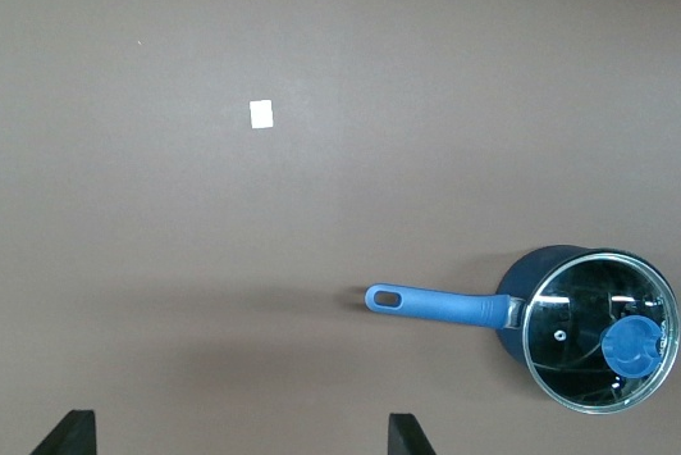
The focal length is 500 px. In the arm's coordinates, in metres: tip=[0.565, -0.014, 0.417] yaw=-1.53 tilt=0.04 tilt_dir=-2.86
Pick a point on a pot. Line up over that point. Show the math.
Pot: at (528, 306)
Where the gripper would land: (263, 242)
Offset right in the picture ≈ 0.277 m
Offset up in the picture ≈ -0.062 m
Picture right, in the arm's axes = (cos(yaw), sin(yaw)) = (cos(-1.53), sin(-1.53)) = (0.041, -0.999)
Picture up, in the arm's axes = (-sin(yaw), cos(yaw)) = (0.999, 0.041)
Move = offset right · picture right + offset up · picture up = 0.277 · (0.041, -0.999) + (-0.062) · (0.999, 0.041) = (-0.051, -0.279) m
Goal = tip + move = (0.565, -0.014) + (-0.051, -0.279) = (0.514, -0.293) m
Distance to move = √((-0.051)² + (-0.279)²) = 0.284 m
Lined up before moving (within 0.02 m)? 0.284 ≥ 0.02, so no
